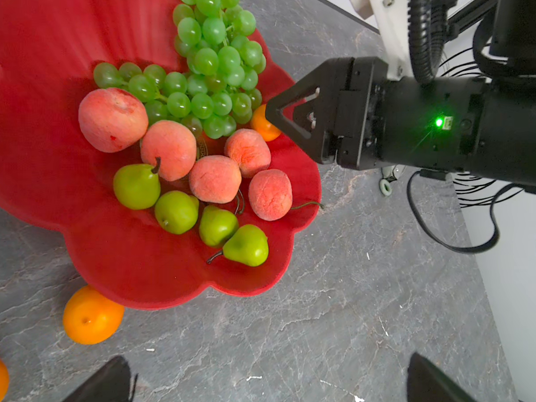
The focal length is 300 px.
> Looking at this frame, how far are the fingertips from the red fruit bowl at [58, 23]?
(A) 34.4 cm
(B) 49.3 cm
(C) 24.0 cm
(C)
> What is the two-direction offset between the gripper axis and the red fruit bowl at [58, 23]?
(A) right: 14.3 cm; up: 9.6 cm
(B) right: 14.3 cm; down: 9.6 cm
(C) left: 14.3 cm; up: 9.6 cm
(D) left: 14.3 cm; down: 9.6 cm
(C)
